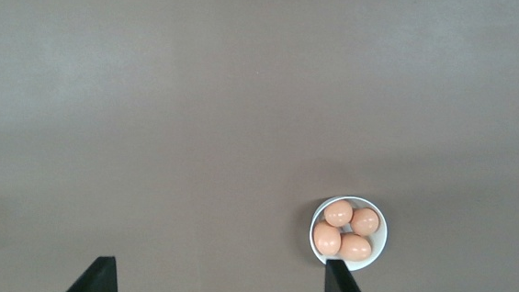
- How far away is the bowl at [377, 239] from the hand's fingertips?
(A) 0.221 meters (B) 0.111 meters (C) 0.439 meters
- C
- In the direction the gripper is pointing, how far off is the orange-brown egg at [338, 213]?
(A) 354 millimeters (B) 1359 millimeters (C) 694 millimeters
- A
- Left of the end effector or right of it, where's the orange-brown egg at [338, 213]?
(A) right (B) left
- A
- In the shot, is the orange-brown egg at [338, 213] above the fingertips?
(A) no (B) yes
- B
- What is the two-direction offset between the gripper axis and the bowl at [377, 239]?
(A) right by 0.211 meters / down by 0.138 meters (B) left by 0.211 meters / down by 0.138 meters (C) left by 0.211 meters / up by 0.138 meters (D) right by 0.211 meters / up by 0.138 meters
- A
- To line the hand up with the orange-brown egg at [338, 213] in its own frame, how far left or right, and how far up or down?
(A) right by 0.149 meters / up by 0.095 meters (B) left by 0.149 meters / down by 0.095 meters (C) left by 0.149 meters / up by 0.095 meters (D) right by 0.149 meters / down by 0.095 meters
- D
